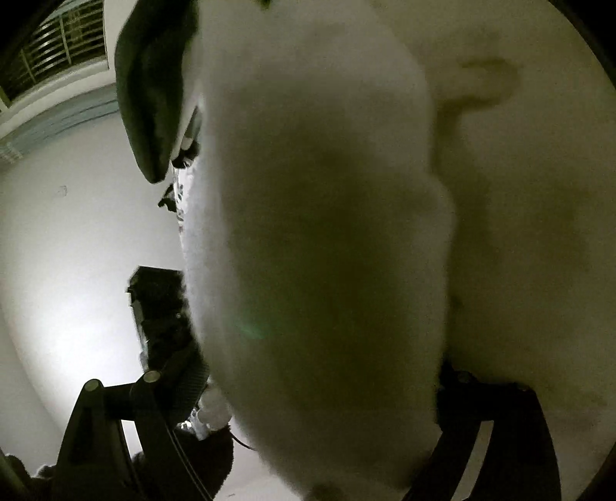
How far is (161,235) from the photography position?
5.647 ft

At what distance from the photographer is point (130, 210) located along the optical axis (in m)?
1.478

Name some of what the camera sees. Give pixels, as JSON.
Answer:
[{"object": "barred window", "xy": [54, 50]}, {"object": "white wall", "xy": [77, 239]}]

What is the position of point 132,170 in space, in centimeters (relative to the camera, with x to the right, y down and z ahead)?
(-139.5, -69.4, 139.4)

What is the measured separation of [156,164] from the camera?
0.230 metres

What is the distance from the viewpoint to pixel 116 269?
1.449 meters

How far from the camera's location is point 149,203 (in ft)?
5.173

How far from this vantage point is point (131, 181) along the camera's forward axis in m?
1.418

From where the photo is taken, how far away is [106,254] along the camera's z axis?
4.499 feet

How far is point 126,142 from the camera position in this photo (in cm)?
129.1
